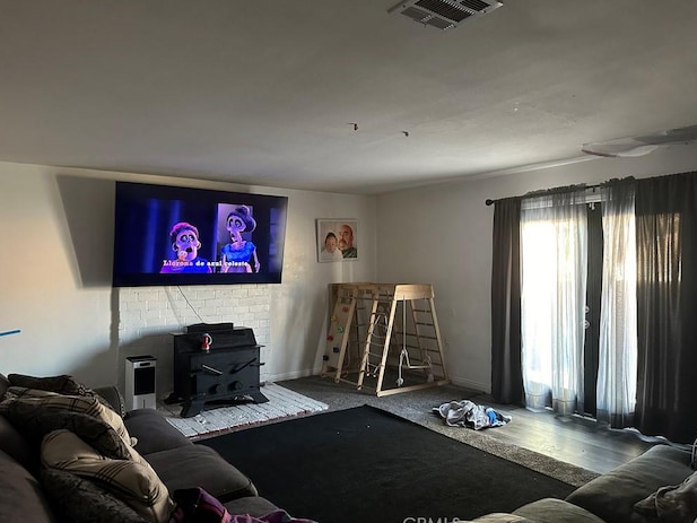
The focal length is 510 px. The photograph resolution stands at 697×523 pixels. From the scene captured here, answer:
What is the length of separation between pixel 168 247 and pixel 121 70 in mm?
2868

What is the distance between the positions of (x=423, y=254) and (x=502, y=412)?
2169mm

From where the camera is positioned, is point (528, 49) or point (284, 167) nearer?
point (528, 49)

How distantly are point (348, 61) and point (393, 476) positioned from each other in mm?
2529

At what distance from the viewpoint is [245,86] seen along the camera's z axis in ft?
8.48

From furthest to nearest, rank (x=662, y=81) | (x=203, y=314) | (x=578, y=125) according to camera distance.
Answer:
(x=203, y=314) → (x=578, y=125) → (x=662, y=81)

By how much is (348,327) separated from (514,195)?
7.81 ft

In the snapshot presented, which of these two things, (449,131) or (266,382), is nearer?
(449,131)

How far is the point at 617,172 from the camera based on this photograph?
4293 mm

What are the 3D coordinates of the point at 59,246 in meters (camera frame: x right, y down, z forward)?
(-2.68, -0.14, 4.70)

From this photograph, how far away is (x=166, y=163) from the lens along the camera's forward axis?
4575 mm

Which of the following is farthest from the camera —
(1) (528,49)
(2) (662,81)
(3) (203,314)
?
(3) (203,314)

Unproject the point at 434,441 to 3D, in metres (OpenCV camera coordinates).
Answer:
(0.67, 1.39, 3.93)

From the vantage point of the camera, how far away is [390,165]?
4.71 metres

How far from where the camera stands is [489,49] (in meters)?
2.16

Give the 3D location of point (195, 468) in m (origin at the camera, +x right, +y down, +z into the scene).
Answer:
(-0.68, 0.92, 2.26)

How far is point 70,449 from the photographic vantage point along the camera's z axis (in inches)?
65.0

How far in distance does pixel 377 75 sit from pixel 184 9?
3.15ft

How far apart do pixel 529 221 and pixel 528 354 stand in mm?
1276

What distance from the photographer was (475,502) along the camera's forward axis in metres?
2.93

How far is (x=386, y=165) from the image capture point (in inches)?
185

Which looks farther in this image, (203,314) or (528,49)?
(203,314)

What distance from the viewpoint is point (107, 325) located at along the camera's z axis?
4.96 m
